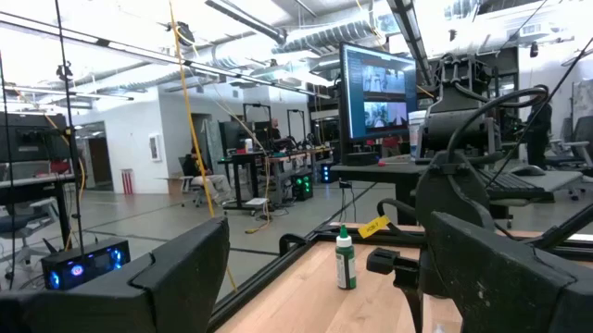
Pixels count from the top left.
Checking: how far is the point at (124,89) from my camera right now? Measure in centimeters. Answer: 567.2cm
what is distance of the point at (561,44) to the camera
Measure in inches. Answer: 172.7in
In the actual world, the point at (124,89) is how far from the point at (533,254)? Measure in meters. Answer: 6.725m
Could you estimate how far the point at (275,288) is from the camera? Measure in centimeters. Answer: 58.7cm
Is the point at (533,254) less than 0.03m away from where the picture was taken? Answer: nope
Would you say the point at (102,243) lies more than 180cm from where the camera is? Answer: yep
